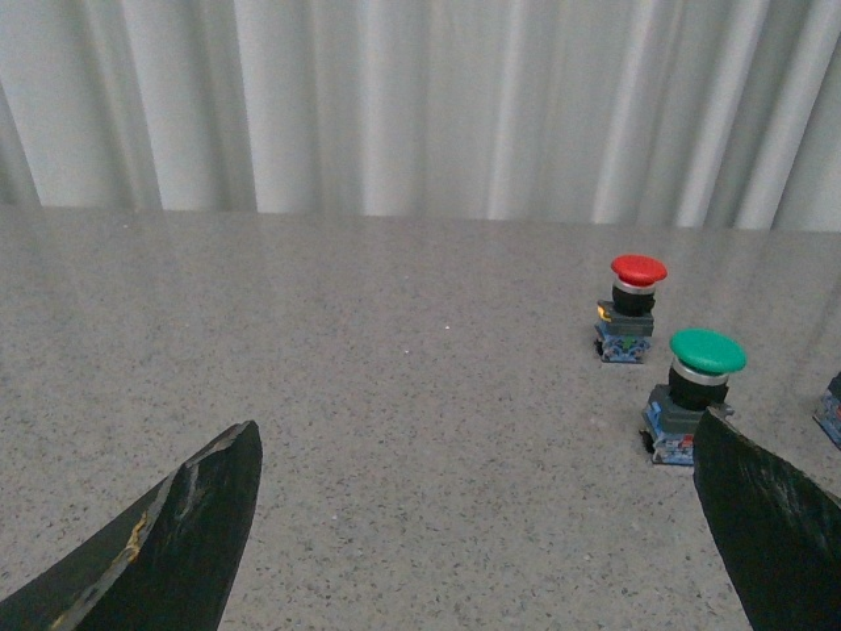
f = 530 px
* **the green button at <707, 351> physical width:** 3 cm
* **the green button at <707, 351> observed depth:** 27 cm
